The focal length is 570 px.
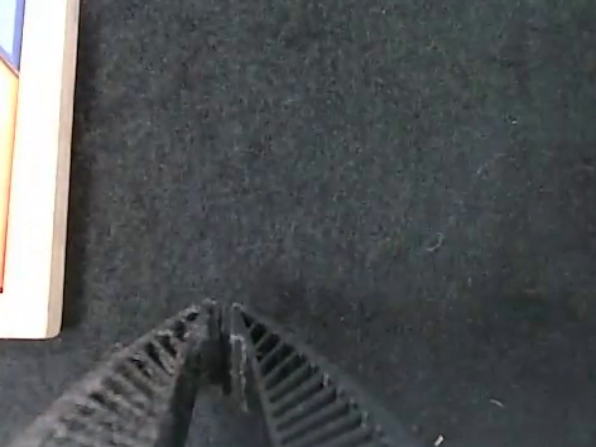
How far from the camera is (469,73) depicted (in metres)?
0.159

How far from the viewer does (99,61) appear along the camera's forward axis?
156mm

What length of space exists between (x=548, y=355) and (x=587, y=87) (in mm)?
72

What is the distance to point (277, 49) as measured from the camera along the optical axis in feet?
0.519

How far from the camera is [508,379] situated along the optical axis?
5.98 inches

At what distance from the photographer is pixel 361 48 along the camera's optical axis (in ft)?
0.522

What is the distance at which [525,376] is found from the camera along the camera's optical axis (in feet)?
0.499

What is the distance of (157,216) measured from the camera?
0.153 meters

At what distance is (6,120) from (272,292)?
0.279 ft

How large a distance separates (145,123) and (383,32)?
0.069m

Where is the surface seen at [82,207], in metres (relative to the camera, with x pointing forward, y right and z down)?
(0.152, -0.058, -0.004)

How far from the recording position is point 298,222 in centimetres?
15.4

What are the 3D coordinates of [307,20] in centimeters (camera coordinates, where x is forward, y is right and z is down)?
(15.9, 0.2, -5.6)

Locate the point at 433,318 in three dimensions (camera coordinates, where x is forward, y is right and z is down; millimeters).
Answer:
(152, 35, 25)

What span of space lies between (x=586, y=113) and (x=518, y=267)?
0.045m

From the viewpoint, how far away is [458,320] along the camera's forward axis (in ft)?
0.501

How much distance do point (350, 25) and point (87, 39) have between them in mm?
72

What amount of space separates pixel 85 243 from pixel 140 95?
0.043 metres
